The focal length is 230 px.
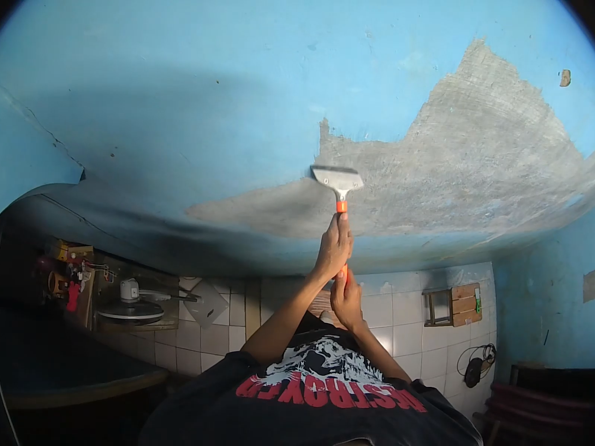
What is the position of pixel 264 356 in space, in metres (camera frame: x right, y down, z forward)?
(-0.066, 0.274, 0.411)

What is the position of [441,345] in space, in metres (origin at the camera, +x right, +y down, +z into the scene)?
(1.336, 1.107, 1.576)

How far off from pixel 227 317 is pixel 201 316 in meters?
0.25

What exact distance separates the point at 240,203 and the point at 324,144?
1.018 ft

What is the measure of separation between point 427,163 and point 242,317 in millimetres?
1856

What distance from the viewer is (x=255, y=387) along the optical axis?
0.24 meters

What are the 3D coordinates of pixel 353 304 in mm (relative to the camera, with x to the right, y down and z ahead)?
(122, 177, 465)

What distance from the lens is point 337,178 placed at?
1.461 ft

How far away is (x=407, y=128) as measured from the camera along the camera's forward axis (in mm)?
334

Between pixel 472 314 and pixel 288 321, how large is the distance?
157.4 cm

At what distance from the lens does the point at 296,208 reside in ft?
2.13

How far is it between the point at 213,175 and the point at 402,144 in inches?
15.40

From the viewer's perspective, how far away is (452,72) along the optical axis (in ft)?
0.68

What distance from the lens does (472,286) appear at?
1304 mm

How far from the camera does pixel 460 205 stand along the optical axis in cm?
60.7

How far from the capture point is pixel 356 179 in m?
0.45

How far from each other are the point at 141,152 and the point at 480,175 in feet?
2.53

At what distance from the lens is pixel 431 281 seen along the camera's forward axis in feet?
5.86
